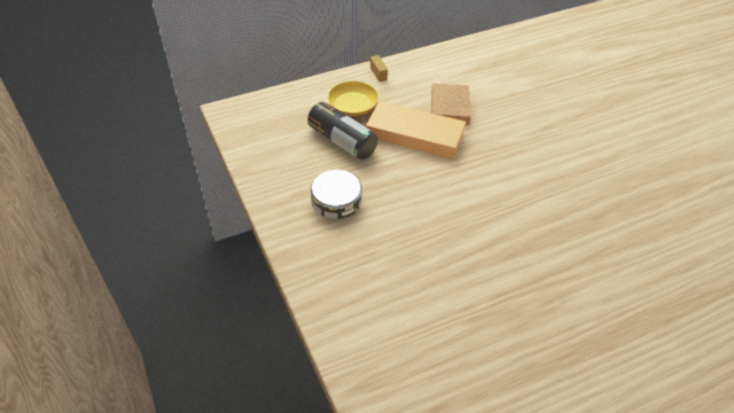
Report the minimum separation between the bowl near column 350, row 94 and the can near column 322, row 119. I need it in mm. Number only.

11

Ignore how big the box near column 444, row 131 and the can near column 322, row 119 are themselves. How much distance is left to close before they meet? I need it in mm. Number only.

11

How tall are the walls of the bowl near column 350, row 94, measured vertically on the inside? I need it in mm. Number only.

19

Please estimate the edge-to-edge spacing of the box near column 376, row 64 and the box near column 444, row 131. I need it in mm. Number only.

93

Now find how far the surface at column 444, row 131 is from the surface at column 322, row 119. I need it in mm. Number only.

219

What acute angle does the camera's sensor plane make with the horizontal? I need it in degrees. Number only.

42

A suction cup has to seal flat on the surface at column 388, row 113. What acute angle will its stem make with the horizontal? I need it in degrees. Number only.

90

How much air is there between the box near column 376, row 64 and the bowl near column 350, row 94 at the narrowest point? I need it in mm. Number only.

43

